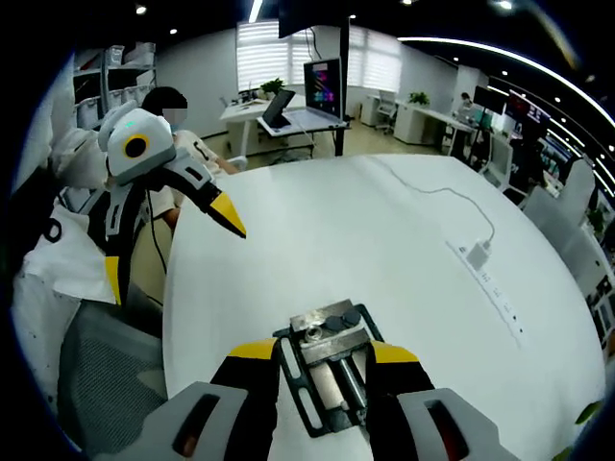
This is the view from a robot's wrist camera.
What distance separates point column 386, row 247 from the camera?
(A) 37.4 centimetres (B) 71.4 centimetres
A
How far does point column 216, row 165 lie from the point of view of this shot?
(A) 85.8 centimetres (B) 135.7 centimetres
A
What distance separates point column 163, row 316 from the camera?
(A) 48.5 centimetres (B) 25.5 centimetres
B
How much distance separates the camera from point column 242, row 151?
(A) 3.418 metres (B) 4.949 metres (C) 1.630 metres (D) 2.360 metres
C
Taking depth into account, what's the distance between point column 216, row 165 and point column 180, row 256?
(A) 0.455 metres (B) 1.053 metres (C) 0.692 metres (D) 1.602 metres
C
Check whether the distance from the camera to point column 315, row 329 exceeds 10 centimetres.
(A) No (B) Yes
B
